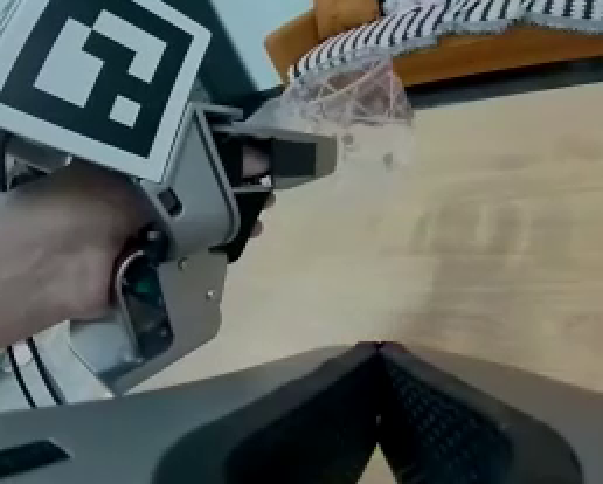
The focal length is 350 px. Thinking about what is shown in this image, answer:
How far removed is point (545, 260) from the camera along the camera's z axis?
234 millimetres

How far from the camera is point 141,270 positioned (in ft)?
0.514

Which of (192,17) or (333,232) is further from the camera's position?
(192,17)

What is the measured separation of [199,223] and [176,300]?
44 mm

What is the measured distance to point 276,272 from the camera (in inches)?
15.72

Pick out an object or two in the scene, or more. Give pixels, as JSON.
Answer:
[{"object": "glass", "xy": [349, 104]}]

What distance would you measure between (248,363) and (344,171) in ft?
0.641

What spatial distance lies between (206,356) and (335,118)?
0.267 metres

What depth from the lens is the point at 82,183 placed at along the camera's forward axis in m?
0.128

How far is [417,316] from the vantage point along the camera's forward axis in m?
0.271

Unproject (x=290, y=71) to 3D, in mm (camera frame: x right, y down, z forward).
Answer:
(-73, -781, 1525)

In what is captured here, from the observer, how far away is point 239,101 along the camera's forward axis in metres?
2.515

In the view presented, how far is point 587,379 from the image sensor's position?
0.556ft

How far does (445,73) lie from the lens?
3.784ft

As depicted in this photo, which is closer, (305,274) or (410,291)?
(410,291)

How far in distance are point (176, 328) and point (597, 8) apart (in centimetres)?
128.3

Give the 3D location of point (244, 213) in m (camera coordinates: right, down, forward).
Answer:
(-0.032, -0.015, 0.199)

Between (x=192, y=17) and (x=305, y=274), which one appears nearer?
(x=305, y=274)
